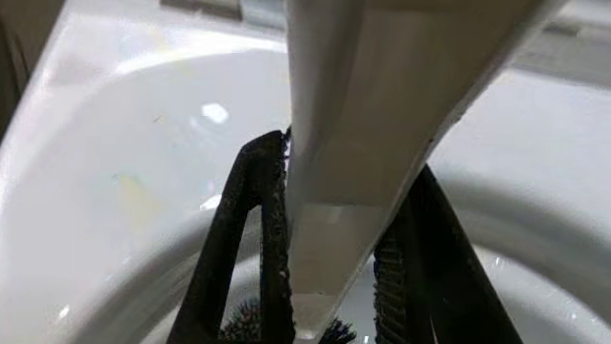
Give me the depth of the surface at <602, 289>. 262 millimeters.
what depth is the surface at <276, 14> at 267 millimeters.
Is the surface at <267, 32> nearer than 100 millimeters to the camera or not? No.
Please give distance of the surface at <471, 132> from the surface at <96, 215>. 150 millimeters.
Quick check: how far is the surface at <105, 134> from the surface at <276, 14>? 87 millimeters.
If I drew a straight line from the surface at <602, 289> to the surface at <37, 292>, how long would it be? 225 millimeters.
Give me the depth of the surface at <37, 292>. 235 millimeters.
